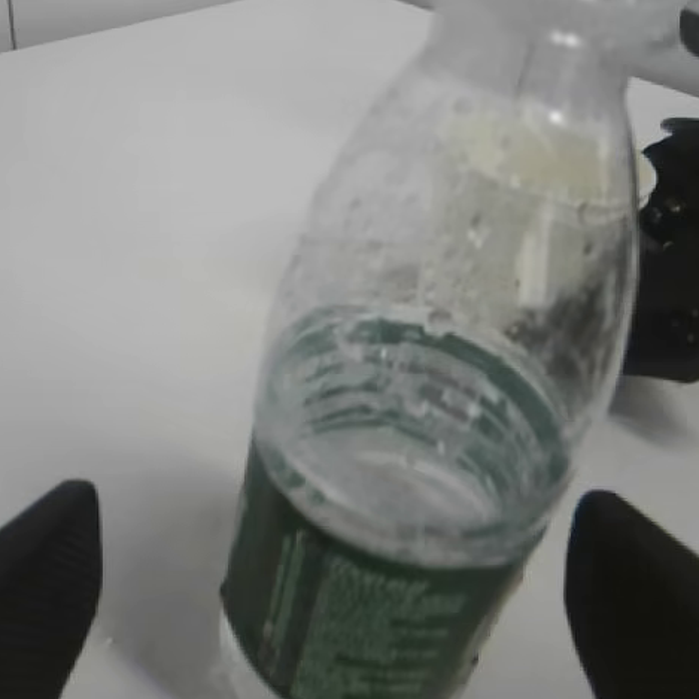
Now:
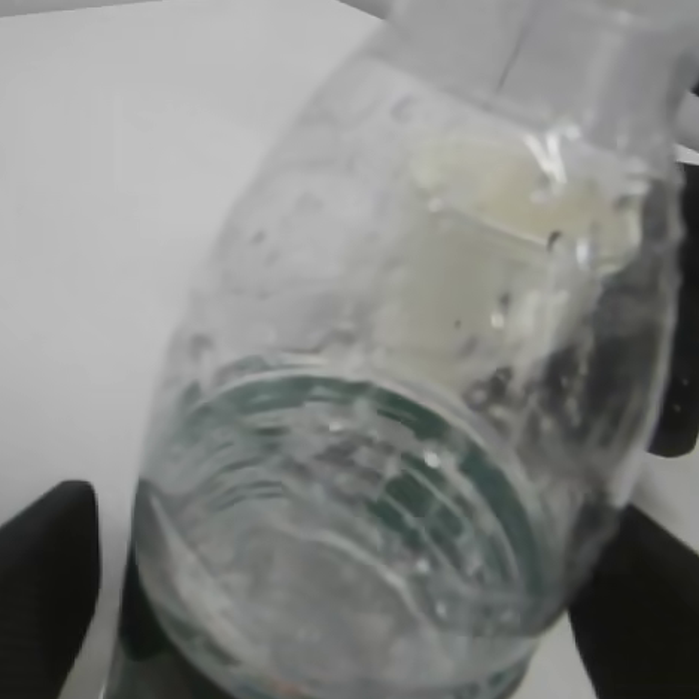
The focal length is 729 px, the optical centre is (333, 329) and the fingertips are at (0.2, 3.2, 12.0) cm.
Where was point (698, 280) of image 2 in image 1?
out of view
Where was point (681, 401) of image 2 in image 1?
[694, 331]
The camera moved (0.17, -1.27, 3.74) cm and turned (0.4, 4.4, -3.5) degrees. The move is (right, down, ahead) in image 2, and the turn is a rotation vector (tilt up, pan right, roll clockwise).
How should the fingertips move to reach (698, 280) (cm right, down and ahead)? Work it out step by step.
In image 1: out of view, so can't triangulate
Depth ≈ 24.4 cm
Right of the camera = (x - centre x) * depth / focal length = (698 - 333) * 24.4 / 729 = 12.2 cm
Down from the camera = (y - centre y) * depth / focal length = (280 - 329) * 24.4 / 729 = -1.6 cm
Offset = (right, down, depth) - fingertips = (12.2, -1.6, 24.4) - (0.2, 3.2, 12.0) = (12.0, -4.8, 12.4) cm
Would closing now pinch that exact spot? no
